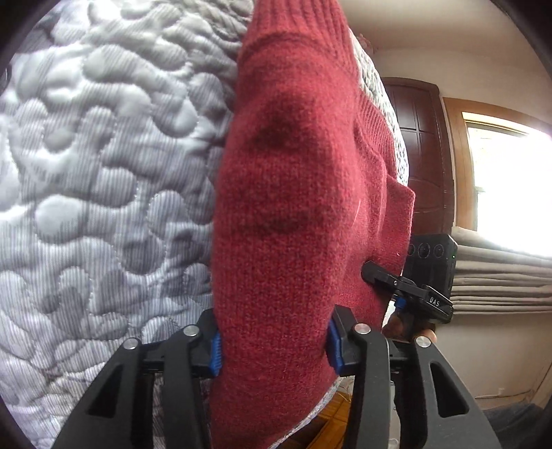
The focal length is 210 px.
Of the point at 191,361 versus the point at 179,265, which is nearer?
the point at 191,361

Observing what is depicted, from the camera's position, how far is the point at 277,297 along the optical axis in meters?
0.077

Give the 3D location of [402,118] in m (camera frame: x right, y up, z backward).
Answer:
(0.842, 0.772, -1.062)

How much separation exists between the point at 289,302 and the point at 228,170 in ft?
0.186

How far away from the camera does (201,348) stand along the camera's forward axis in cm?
7.1

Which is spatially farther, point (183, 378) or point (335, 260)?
point (335, 260)

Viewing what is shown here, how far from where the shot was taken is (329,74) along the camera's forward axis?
0.075 metres

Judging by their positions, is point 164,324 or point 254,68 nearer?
point 254,68

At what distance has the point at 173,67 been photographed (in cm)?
6.1

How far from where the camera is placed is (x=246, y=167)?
7.5 cm

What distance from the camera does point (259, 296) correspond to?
0.078 meters

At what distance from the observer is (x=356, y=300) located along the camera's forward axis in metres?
0.167

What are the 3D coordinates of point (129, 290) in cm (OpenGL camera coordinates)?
(-6.6, -2.5, -7.7)

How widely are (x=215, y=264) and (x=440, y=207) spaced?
1396 millimetres

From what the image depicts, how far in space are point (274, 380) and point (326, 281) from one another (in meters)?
0.051

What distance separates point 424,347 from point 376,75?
0.960ft

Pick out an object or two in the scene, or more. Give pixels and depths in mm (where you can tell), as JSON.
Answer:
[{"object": "red knit sweater", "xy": [293, 193], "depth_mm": 73}, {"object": "grey quilted mattress", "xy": [86, 172]}]

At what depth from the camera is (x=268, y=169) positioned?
0.073m
